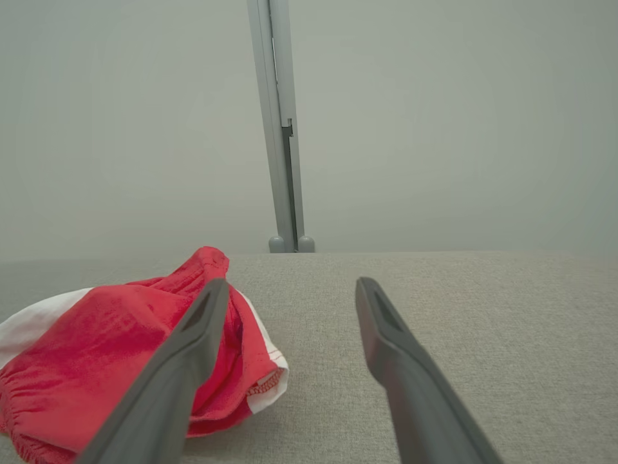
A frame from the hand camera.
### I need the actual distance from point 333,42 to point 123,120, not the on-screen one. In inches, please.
18.4 in

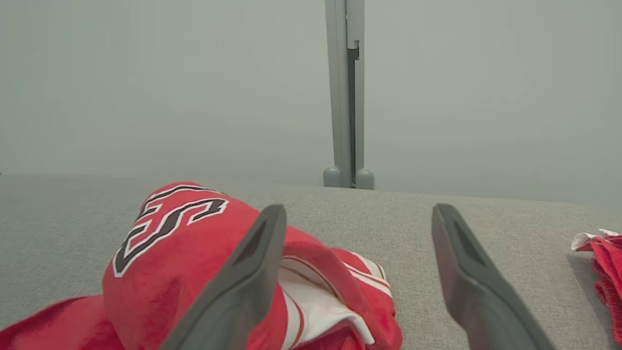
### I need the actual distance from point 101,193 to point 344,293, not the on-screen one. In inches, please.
16.5 in

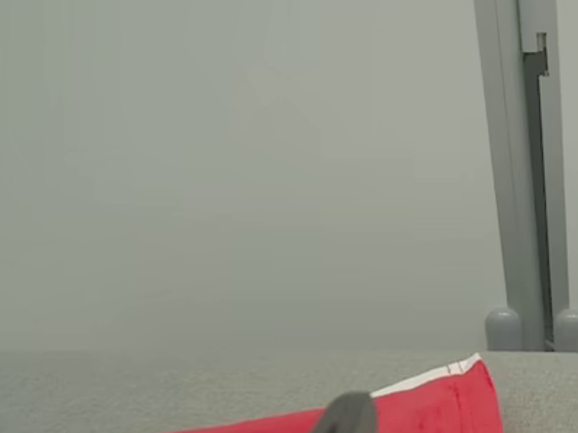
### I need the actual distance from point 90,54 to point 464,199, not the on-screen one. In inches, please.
15.5 in

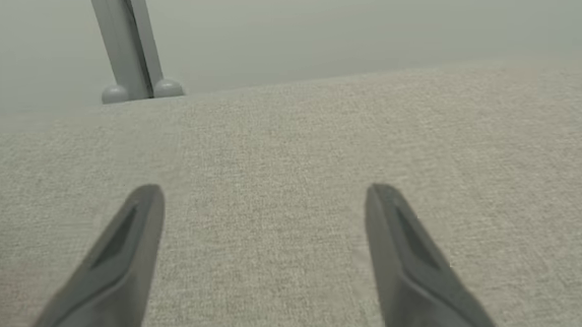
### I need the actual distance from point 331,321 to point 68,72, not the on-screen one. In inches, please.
23.7 in

